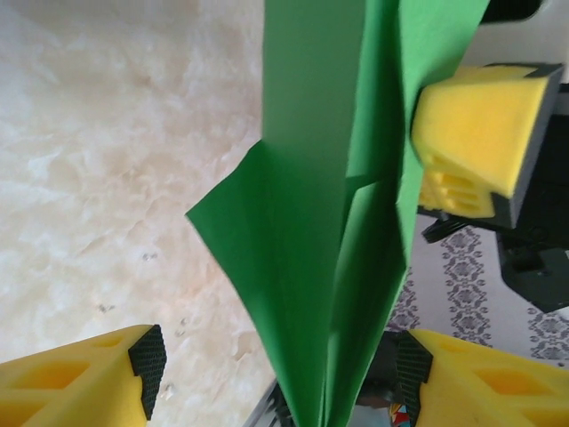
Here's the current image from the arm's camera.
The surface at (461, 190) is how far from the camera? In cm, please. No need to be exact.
12 cm

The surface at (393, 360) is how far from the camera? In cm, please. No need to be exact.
43 cm

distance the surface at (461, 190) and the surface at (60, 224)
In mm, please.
237 mm

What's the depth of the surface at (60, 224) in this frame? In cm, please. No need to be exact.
23 cm

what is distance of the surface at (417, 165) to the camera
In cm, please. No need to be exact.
10 cm

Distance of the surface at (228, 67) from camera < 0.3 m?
no

